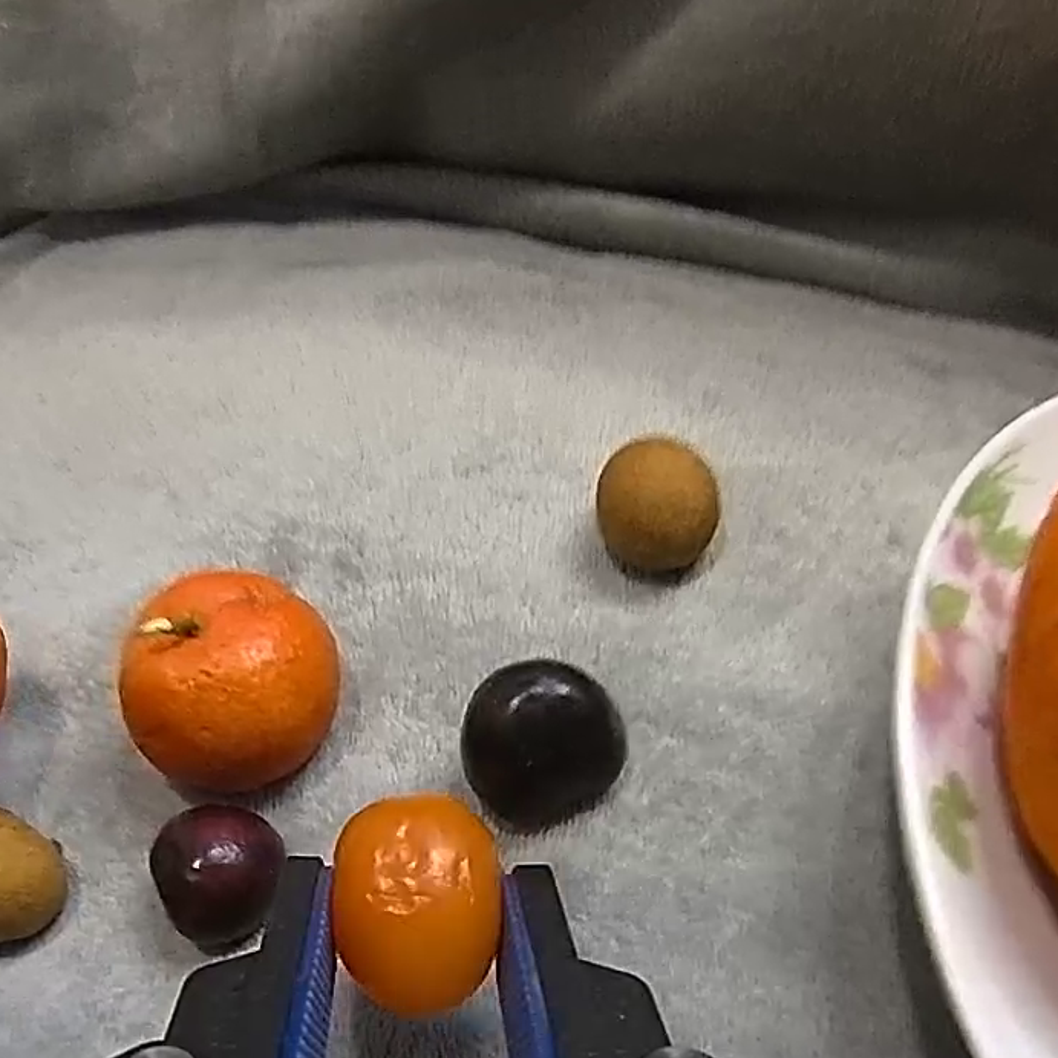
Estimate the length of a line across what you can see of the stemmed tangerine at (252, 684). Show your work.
Physical size ≈ 4.0 cm
Endpoints: (117, 684), (342, 684)
Apparent size = 342 − 117 = 225 px
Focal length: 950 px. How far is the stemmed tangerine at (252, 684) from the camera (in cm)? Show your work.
Depth = focal length × physical size ÷ apparent size = 950 × 4.0 ÷ 225 = 16.9 cm
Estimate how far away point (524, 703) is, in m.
0.147
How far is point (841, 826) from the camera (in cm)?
14.1
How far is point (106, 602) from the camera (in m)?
0.212
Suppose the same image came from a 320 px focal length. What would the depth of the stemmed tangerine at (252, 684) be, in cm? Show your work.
Depth = focal length × physical size ÷ apparent size = 320 × 4.0 ÷ 225 = 5.7 cm
